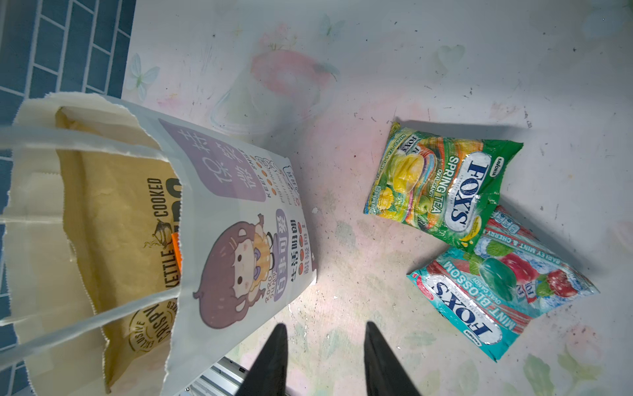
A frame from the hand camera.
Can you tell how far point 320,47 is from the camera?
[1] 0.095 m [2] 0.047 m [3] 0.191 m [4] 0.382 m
4
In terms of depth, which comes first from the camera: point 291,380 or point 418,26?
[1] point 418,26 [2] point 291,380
1
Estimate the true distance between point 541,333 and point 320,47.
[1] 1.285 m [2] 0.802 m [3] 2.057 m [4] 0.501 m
4
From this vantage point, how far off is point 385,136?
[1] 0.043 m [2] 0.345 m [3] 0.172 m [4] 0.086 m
2
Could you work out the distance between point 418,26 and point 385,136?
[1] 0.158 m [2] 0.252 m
1
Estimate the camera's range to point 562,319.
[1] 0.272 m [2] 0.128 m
1
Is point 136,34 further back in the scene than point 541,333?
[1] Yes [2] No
1
